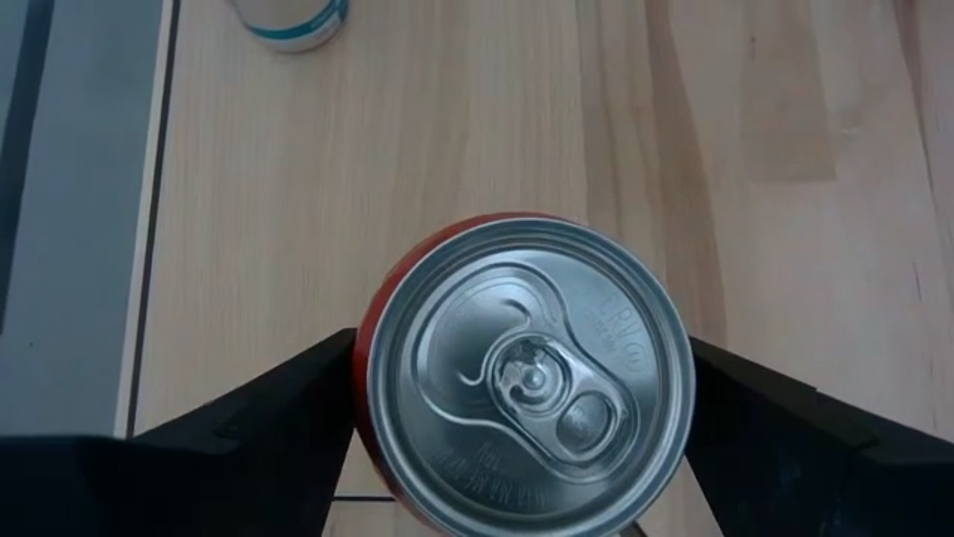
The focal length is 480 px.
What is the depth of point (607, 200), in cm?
25.5
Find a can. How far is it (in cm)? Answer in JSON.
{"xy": [292, 24], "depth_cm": 21.2}
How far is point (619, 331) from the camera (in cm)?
8.4
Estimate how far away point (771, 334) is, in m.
0.24
